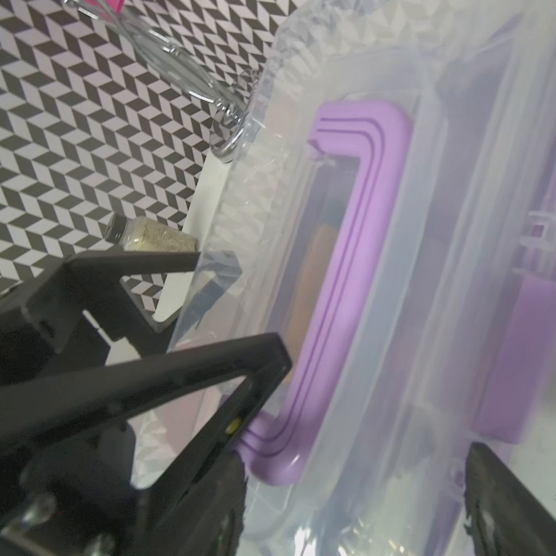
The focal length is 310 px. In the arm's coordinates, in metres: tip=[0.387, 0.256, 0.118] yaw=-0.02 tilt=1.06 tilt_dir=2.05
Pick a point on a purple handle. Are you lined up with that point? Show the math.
Purple handle: pixel (364, 130)
Where the gripper would land if lowered vertically: (458, 448)
Error right in the picture ~ 0.028 m (measured parallel to the ground, though from here the point appears left of the landing spot)
Error up in the picture ~ 0.089 m
Picture right, in the arm's axes = (cos(yaw), sin(yaw)) = (cos(-0.02), sin(-0.02)) = (1.000, -0.020)
Picture up, in the arm's axes = (-sin(yaw), cos(yaw)) = (0.020, 1.000)
Move = error right * picture right + error up * picture up = 0.028 * (1.000, -0.020) + 0.089 * (0.020, 1.000) = (0.030, 0.088) m
Target = tip + move = (0.387, 0.256) + (0.030, 0.088) = (0.417, 0.344) m
Length of the move = sqrt(0.030**2 + 0.088**2) = 0.093 m
Lined up (within 0.02 m)? 0.093 >= 0.02, so no
